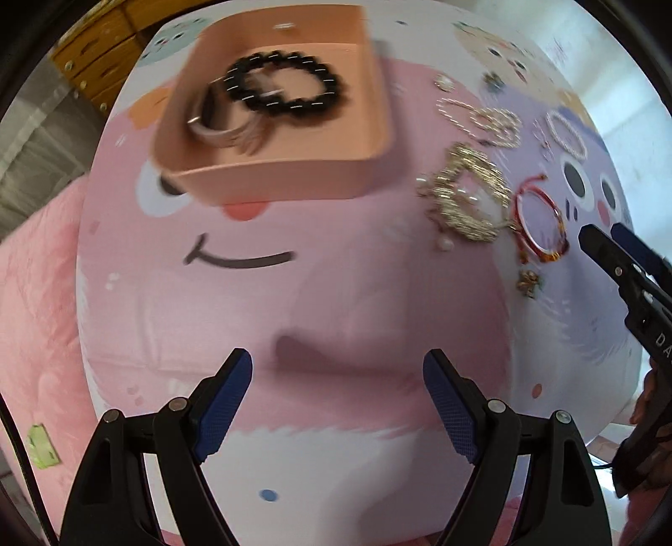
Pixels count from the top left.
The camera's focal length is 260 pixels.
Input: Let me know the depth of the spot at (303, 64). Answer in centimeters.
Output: roughly 14.4 cm
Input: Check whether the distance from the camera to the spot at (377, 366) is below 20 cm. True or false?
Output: true
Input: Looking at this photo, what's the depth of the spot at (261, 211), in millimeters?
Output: roughly 143 mm
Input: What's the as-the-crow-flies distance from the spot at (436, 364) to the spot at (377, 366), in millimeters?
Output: roughly 50 mm
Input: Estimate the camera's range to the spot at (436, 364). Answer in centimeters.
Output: roughly 9.4 cm
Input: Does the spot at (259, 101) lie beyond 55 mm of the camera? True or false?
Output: true
